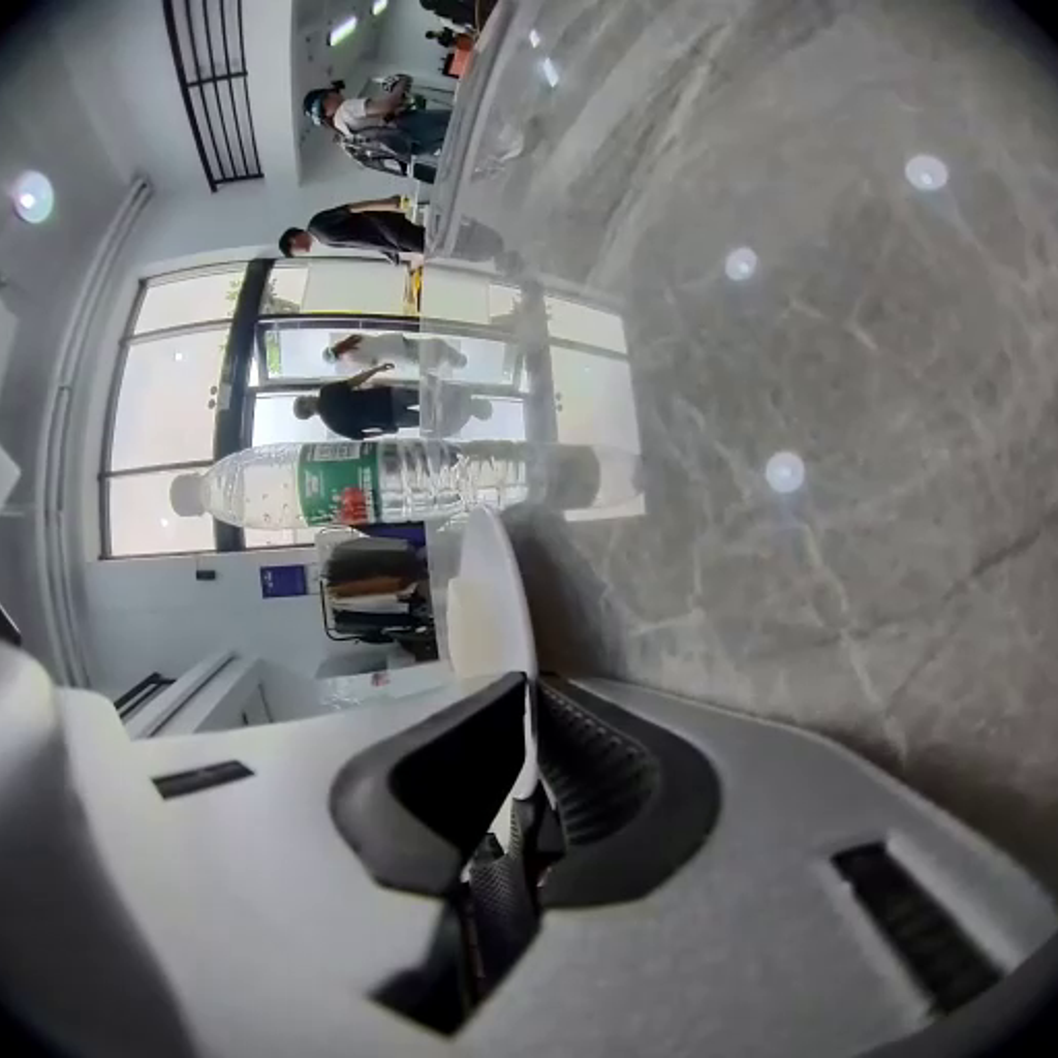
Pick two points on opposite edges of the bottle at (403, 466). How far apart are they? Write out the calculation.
Physical size ≈ 6.1 cm
Edges: (402, 438), (405, 519)
Apparent size = √((405 − 402)² + (519 − 438)²) = 81 px
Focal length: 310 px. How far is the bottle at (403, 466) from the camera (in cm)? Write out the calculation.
Distance from the camera = focal length × physical size ÷ apparent size = 310 × 6.1 ÷ 81 = 23.3 cm
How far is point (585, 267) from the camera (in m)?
0.095
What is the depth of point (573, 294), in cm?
10.4
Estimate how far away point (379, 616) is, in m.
2.705
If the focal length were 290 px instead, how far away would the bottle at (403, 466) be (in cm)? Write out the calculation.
Distance from the camera = focal length × physical size ÷ apparent size = 290 × 6.1 ÷ 81 = 21.8 cm
